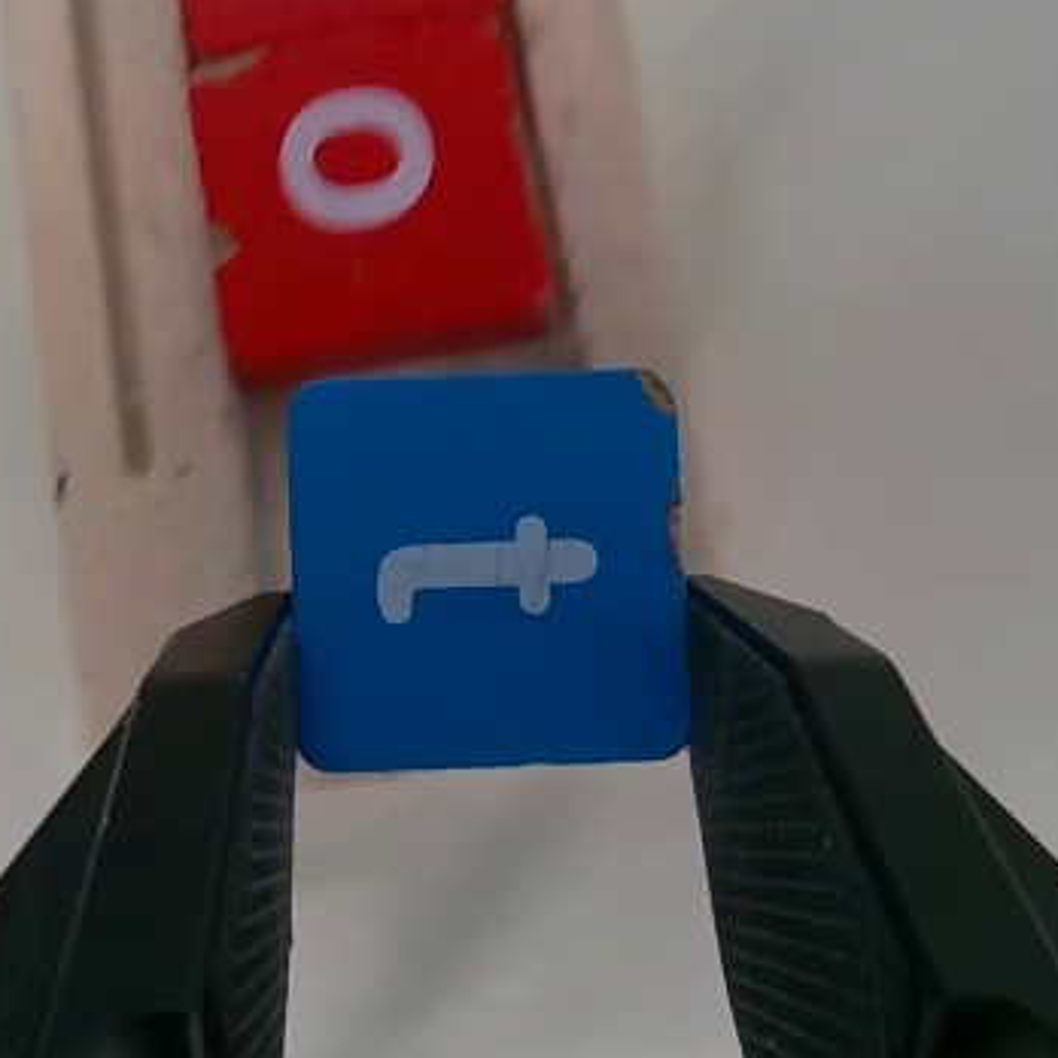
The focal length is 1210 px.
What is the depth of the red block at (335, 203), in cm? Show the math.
Real size ≈ 3.0 cm
Edges: (215, 226), (526, 167)
Apparent size = √((526 - 215)² + (226 - 167)²) = 317 px
Distance = focal length · real size / apparent size = 1210 · 3.0 / 317 = 11.5 cm
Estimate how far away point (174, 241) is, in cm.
11.9
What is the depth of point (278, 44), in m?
0.12
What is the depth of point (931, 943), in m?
0.06
